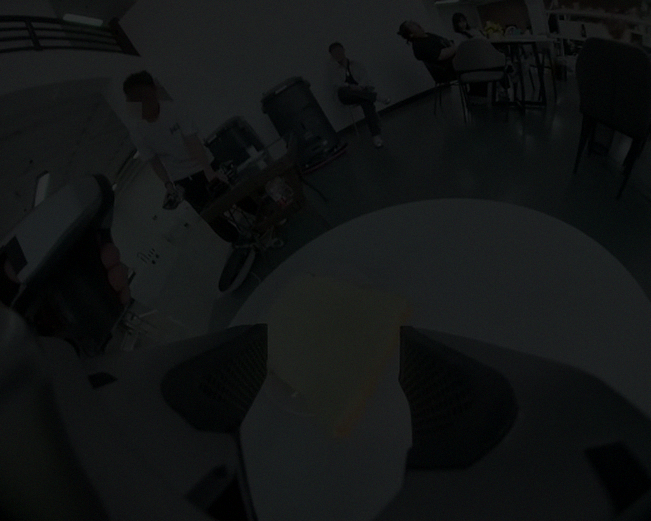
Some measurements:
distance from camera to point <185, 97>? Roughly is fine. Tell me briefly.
Roughly 1.6 metres.
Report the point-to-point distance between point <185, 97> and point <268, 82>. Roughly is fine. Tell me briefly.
Just about 1.2 metres.
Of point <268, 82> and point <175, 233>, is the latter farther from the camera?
Yes
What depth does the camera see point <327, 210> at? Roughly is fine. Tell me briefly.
About 1.5 metres.
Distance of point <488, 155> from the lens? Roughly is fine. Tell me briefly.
About 1.0 metres from the camera.
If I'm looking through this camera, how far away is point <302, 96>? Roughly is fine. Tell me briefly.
About 1.5 metres.
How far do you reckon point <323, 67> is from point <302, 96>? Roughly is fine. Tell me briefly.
About 0.9 metres apart.
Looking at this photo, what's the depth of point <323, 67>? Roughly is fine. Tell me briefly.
Depth: 1.7 metres.
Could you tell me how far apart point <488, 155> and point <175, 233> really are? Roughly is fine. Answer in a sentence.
I'd say 7.4 metres.
